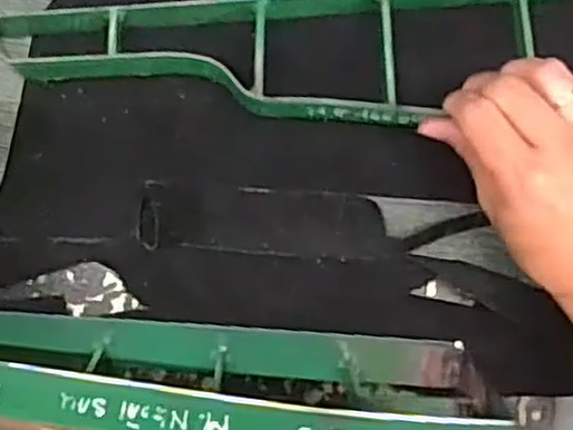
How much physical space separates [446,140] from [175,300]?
0.640 ft

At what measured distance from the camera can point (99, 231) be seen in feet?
1.588

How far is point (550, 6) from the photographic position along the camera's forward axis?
18.25 inches

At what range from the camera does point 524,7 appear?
1.453 feet

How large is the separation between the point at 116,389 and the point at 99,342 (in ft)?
0.264

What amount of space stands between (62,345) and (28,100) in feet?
0.512

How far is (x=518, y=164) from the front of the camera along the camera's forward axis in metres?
0.376

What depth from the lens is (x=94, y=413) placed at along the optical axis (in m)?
0.432

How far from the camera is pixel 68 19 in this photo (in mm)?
444

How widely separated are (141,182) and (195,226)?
0.044 metres

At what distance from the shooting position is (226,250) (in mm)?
475

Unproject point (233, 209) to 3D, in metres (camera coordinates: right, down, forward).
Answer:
(-0.032, -0.004, 0.473)

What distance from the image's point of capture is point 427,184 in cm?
47.4

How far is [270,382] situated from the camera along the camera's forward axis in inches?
20.42

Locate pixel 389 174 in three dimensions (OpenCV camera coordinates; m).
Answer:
(0.064, -0.026, 0.476)

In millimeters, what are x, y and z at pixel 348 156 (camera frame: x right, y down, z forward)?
(39, -37, 476)

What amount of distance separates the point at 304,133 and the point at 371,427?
175mm

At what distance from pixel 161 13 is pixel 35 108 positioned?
108mm
